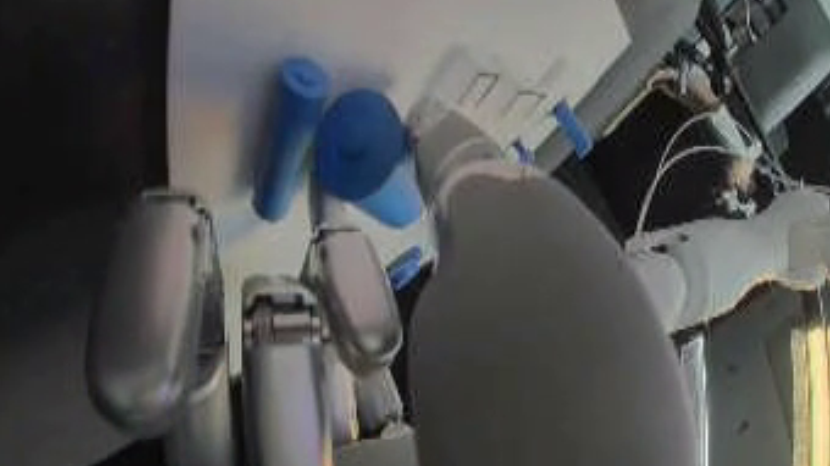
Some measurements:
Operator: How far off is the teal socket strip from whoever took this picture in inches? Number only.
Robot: no teal socket strip in view
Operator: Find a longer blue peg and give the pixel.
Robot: (284, 135)
